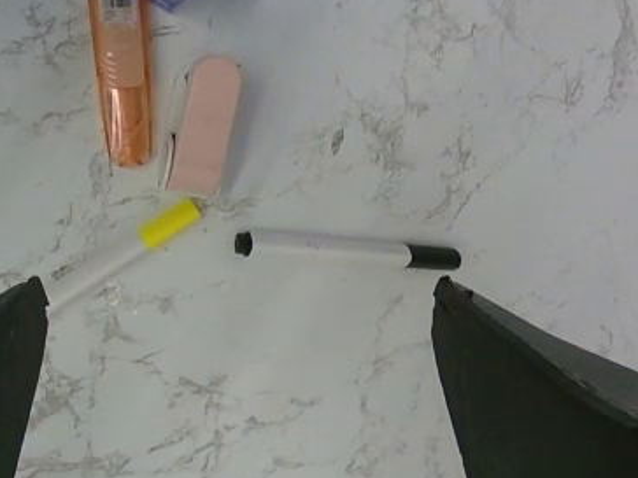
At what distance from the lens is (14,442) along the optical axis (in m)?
0.126

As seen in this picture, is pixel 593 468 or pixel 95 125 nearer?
pixel 593 468

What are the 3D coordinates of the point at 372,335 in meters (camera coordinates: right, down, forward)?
(0.028, 0.051, 0.373)

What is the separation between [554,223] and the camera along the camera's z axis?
1.326 ft

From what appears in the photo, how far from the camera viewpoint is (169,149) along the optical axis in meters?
0.300

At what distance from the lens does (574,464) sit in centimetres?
9.1

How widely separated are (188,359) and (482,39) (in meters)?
0.231

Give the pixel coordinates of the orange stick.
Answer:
[125,72]

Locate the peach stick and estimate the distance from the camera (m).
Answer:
(207, 123), 0.295 m

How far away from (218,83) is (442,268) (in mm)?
160

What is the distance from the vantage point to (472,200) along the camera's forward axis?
1.262 feet

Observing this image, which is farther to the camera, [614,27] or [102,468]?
[614,27]

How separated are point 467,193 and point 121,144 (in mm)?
187

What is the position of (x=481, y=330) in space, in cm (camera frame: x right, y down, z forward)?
(2.8, 1.6, 12.4)

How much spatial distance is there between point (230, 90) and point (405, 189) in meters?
0.121

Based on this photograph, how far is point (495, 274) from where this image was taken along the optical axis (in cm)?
39.4

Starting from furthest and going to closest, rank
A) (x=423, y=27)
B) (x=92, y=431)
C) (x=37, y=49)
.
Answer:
(x=423, y=27)
(x=92, y=431)
(x=37, y=49)

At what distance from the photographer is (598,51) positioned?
402mm

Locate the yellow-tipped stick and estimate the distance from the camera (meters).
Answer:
(162,226), 0.319 meters

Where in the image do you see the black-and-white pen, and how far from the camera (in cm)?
(346, 249), 35.4 cm

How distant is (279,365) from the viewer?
35.7cm
